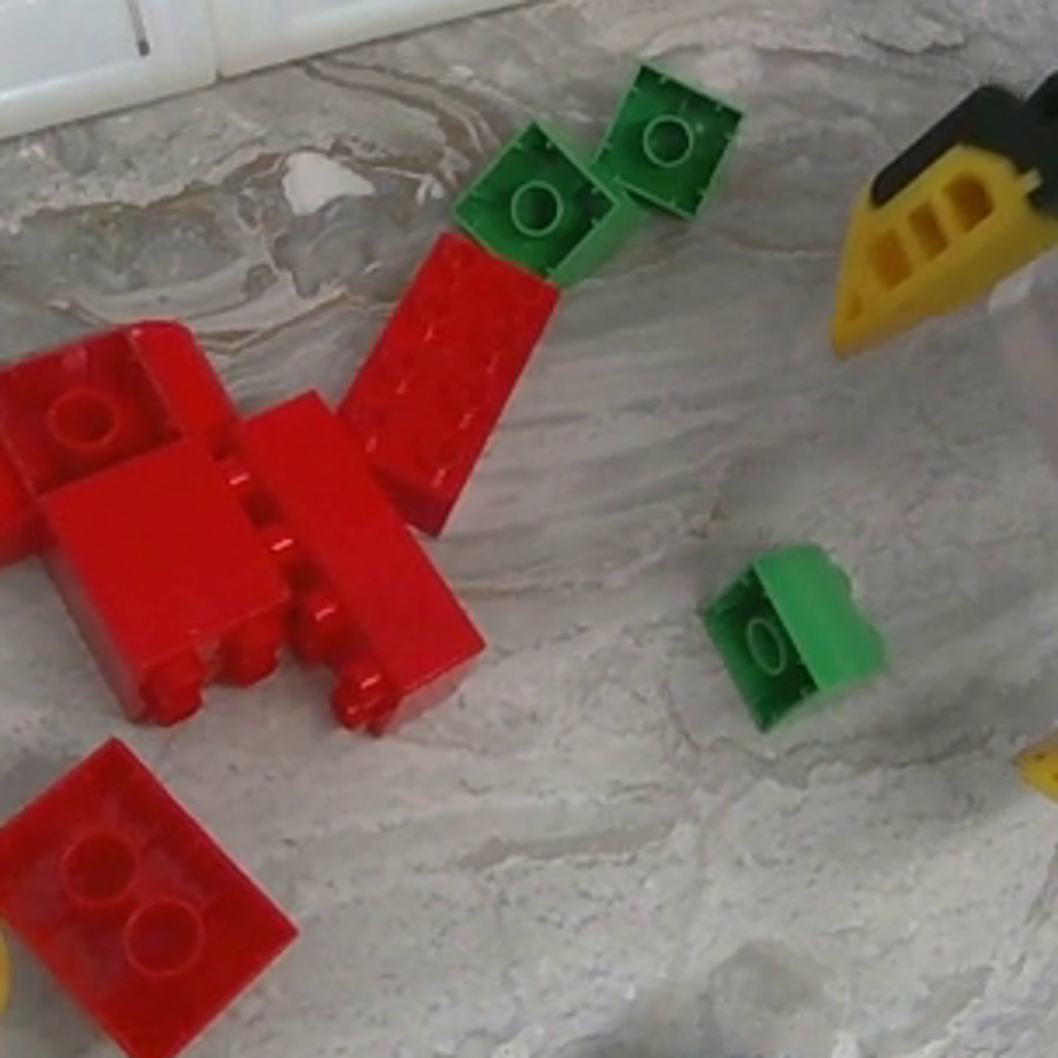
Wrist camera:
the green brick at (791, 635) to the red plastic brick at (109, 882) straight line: 139 millimeters
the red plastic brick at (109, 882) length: 48 millimeters
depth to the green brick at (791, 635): 288 millimeters
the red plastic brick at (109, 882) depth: 231 millimeters
